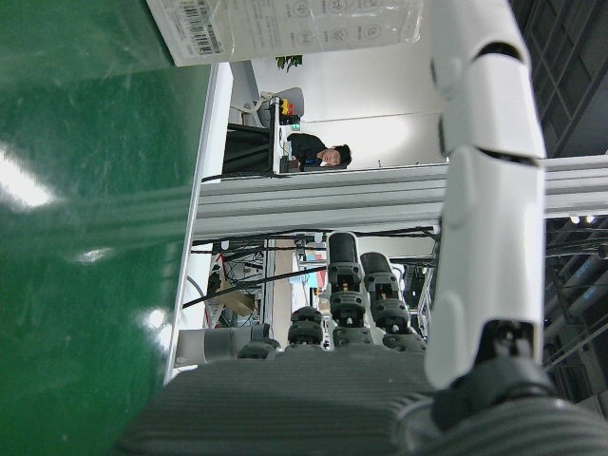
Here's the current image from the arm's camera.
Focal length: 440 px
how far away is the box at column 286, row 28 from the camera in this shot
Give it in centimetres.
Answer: 29.2
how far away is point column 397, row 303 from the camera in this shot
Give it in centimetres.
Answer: 22.0
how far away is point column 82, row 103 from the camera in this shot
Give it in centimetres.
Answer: 19.2
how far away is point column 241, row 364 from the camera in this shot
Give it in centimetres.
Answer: 9.5
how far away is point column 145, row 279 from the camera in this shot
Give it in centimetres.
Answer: 24.1
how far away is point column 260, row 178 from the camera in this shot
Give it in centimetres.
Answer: 49.9
